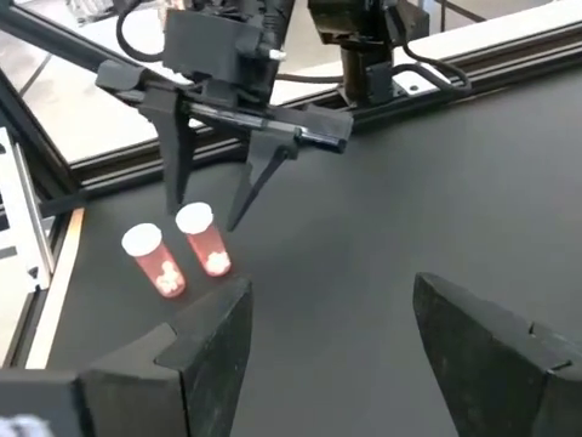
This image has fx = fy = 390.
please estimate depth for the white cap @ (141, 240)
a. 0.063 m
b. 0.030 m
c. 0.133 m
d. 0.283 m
d
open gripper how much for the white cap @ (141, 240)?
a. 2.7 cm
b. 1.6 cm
a
